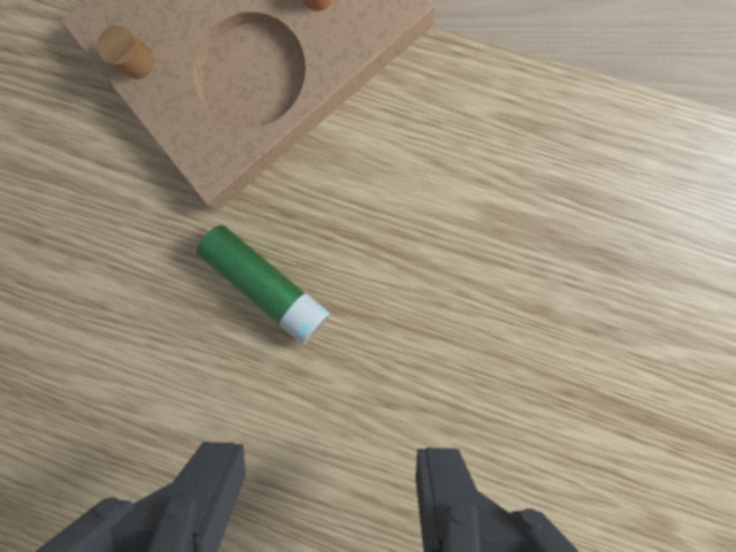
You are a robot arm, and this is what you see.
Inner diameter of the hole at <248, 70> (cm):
4.0
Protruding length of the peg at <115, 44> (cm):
1.2
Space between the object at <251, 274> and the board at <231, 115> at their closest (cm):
0.8
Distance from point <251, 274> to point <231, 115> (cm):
5.8
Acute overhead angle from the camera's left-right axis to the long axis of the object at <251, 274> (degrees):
39
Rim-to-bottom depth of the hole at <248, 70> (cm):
0.6
